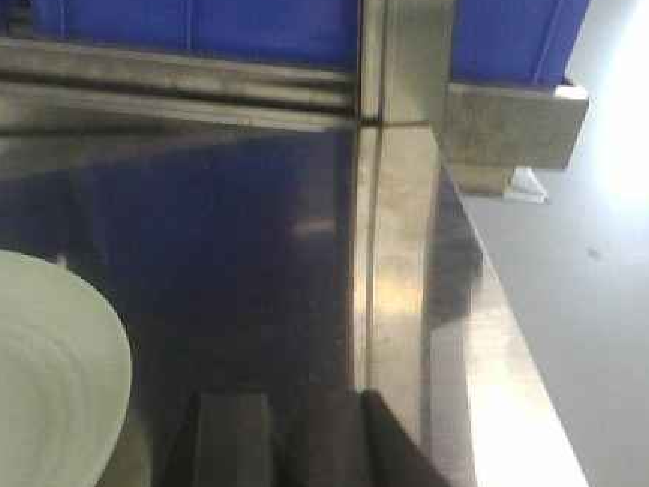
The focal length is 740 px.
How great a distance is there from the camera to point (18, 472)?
10.86 inches

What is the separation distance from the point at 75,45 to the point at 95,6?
4.1 cm

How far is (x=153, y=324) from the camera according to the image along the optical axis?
360 millimetres

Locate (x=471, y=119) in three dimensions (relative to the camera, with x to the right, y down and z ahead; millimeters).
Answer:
(122, -104, 631)

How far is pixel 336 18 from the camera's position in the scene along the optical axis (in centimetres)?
61.1

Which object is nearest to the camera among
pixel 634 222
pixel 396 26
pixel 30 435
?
pixel 30 435

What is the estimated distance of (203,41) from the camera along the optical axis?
61.7 centimetres

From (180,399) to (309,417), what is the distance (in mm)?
225

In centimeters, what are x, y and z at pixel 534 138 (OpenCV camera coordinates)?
(17.6, -8.9, 64.2)

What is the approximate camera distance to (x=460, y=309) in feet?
1.24

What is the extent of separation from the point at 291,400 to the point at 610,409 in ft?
3.86

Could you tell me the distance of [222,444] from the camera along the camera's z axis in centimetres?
9.5

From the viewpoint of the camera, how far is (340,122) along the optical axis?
1.934 ft

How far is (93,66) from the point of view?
59.1 cm

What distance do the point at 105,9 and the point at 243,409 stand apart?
1.861 feet

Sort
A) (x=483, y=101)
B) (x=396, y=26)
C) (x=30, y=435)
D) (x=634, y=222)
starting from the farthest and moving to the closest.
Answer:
(x=634, y=222)
(x=483, y=101)
(x=396, y=26)
(x=30, y=435)

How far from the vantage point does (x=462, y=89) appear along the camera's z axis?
2.035 feet

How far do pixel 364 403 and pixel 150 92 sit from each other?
0.54 meters

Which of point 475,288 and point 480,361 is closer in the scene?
point 480,361

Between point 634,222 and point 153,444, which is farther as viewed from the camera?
point 634,222

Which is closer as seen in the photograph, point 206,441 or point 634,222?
point 206,441

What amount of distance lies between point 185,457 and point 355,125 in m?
0.51

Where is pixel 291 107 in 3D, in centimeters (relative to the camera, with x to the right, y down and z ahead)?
(-2.8, -11.1, 60.6)
